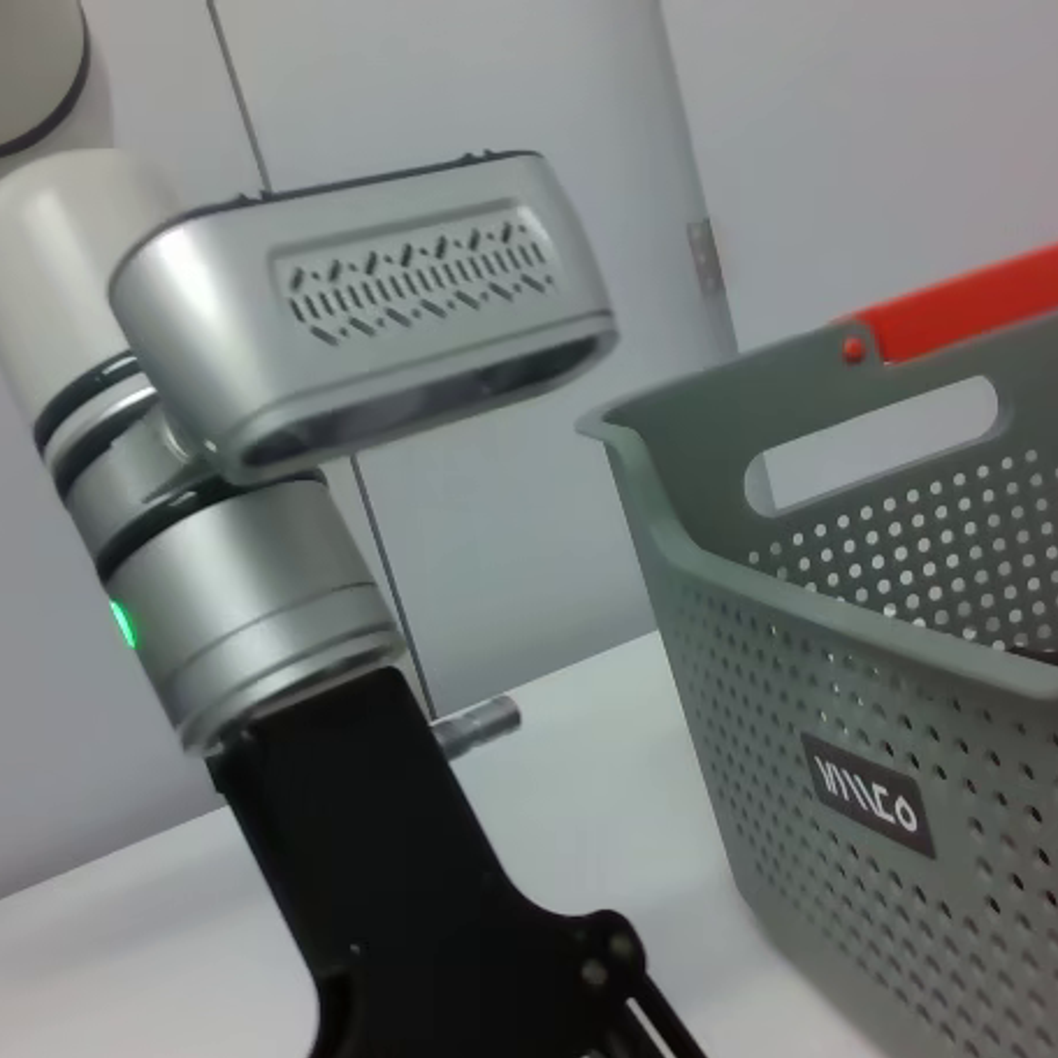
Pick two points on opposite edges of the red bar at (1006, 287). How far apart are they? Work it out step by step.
Actual span ≈ 2.4 cm
Opposite edges: (999, 263), (1017, 321)
Span in the image = sqrt((1017 - 999)^2 + (321 - 263)^2) = 61 px
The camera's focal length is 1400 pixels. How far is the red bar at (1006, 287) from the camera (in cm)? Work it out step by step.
Distance from the camera = focal length * actual span / span in the image = 1400 * 2.4 / 61 = 55.1 cm
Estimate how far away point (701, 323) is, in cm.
87.8
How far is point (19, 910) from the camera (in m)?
0.793
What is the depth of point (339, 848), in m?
0.322
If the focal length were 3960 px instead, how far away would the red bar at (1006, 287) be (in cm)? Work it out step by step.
Distance from the camera = focal length * actual span / span in the image = 3960 * 2.4 / 61 = 155.8 cm
